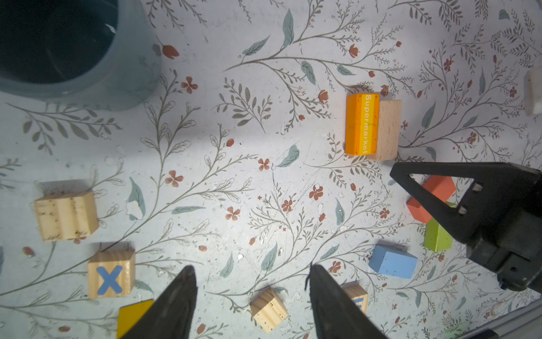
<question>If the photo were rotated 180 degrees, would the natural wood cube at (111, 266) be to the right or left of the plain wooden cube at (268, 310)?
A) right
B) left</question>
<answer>A</answer>
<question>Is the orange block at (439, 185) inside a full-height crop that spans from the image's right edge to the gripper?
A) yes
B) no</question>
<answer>A</answer>
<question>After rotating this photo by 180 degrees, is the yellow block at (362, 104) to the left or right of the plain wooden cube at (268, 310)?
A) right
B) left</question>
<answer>B</answer>
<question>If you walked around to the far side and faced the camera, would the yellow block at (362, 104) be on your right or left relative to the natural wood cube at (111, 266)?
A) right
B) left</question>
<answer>B</answer>
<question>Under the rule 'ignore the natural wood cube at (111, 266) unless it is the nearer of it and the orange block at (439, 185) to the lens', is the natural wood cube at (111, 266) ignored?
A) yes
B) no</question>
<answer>B</answer>
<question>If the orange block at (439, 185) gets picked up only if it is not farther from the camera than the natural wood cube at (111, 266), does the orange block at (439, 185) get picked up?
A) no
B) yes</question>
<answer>A</answer>
